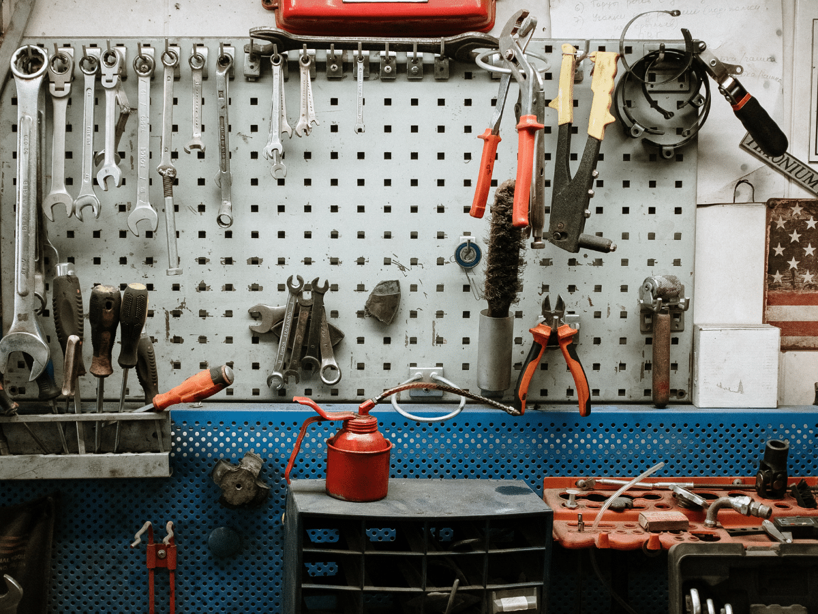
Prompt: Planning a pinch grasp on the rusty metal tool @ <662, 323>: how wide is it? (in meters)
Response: About 0.06 m.

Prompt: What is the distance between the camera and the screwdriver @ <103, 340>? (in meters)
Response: About 1.14 m.

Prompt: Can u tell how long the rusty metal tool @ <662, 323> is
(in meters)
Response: About 0.19 m.

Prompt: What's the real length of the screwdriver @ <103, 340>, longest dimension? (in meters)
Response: About 0.22 m.

